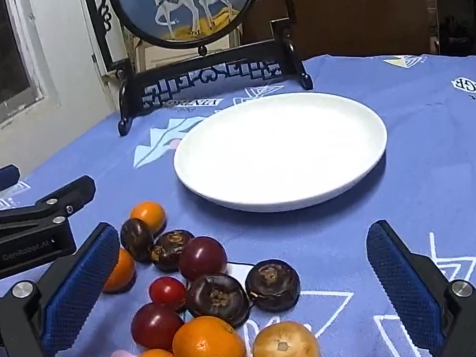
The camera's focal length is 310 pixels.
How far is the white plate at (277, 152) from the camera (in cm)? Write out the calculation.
True size ≈ 24.2 cm
Edge pixels: (174, 164), (386, 141)
Apparent size = sqrt((386 - 174)^2 + (164 - 141)^2) = 213 px
Distance = focal length * true size / apparent size = 310 * 24.2 / 213 = 35.2 cm
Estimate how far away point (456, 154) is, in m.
0.30
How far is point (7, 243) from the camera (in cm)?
10.5
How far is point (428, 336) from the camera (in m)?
0.06
